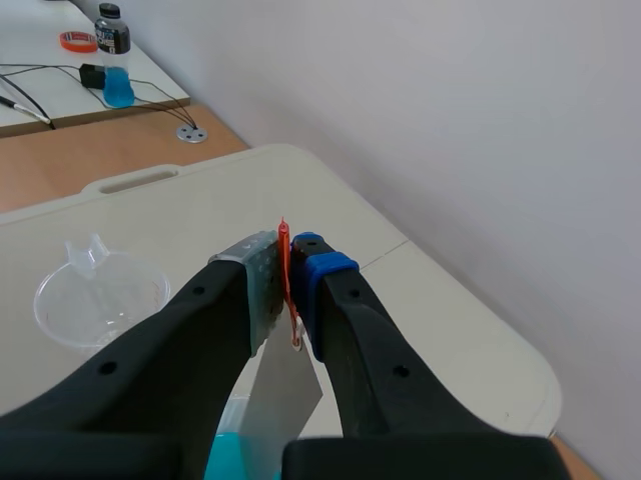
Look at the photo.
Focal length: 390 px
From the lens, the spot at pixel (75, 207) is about 18.0 inches away.
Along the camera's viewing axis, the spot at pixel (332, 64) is 28.6 inches out.
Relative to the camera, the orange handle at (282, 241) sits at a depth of 4.7 inches.
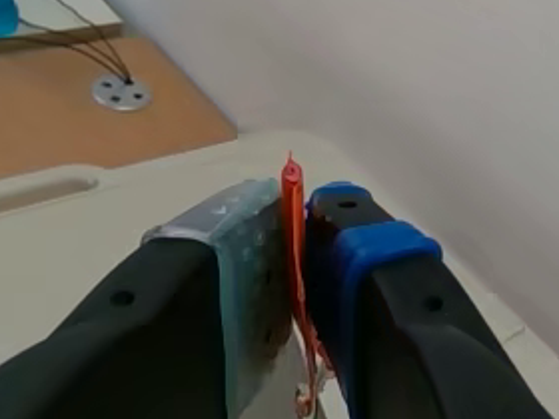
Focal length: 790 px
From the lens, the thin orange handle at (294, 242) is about 4.8 inches away.
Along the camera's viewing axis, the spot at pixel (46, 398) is 2.9 inches out.
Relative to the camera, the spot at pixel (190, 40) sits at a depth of 42.9 inches.
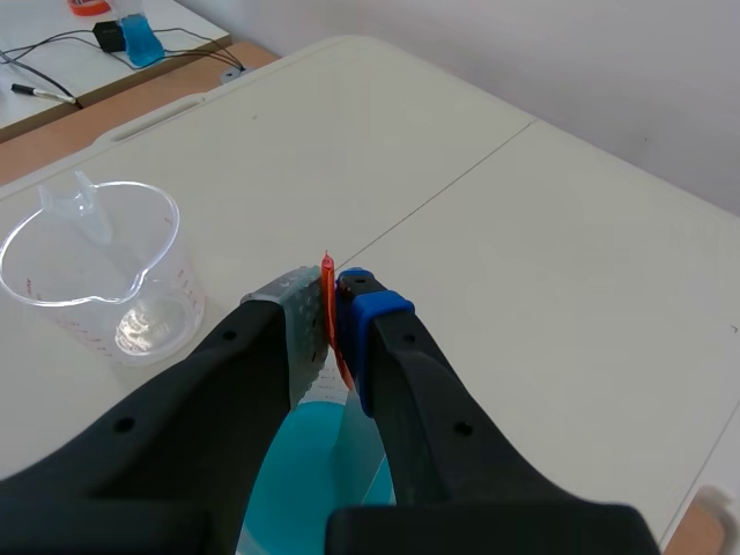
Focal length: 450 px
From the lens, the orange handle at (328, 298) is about 4.8 inches away.
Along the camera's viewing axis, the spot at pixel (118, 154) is 16.4 inches out.
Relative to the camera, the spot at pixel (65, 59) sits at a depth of 35.8 inches.
